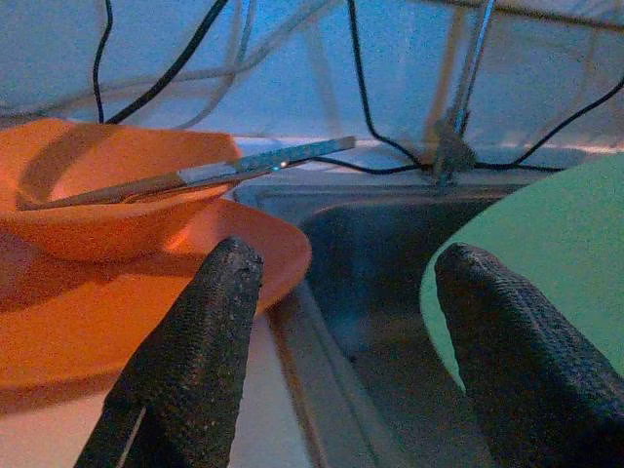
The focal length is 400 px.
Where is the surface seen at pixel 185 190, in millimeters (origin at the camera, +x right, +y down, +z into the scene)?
(-77, -28, 238)

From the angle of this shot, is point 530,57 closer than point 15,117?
No

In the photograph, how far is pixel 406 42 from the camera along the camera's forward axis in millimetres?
417

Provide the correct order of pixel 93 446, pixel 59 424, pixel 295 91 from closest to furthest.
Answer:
pixel 93 446
pixel 59 424
pixel 295 91

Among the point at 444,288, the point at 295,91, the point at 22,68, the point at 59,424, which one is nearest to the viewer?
the point at 444,288

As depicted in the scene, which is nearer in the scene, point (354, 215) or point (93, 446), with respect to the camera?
point (93, 446)

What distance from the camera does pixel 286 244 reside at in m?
0.27

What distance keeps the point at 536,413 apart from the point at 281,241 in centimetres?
22.4

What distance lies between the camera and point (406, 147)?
480 millimetres

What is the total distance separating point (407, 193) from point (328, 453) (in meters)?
0.32

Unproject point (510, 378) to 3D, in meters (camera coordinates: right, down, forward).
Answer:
(0.034, 0.024, 0.069)

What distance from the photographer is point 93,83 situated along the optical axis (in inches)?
13.81

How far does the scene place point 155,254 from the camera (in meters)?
0.26

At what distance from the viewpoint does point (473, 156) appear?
43.1 centimetres

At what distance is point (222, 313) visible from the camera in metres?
0.07

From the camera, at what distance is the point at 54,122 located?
0.982 ft

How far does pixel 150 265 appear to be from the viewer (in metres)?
0.25

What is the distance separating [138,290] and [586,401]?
219 mm

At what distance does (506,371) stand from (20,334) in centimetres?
20.3

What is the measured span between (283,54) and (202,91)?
88 millimetres

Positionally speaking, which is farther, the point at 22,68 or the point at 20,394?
the point at 22,68

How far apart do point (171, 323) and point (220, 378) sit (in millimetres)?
13

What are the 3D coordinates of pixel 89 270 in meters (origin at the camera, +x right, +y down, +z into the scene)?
(-0.133, 0.019, 0.234)
